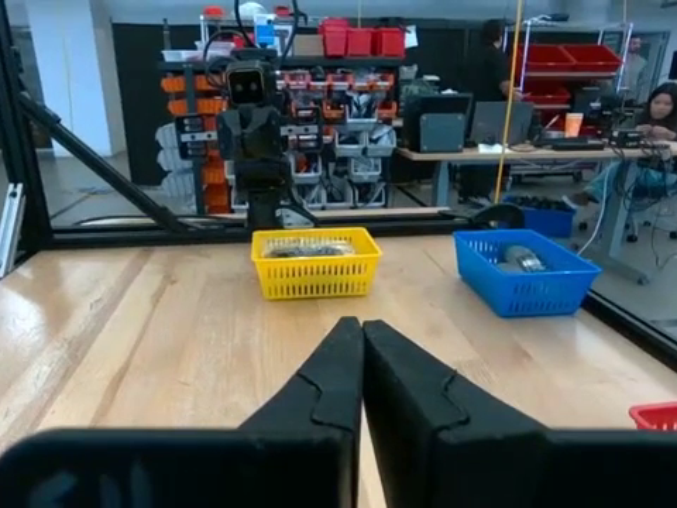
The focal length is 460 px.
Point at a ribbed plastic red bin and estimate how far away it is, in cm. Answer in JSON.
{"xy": [597, 58], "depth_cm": 359.0}
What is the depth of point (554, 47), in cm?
357.0
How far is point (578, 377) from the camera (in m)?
0.401
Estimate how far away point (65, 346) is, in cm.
45.7
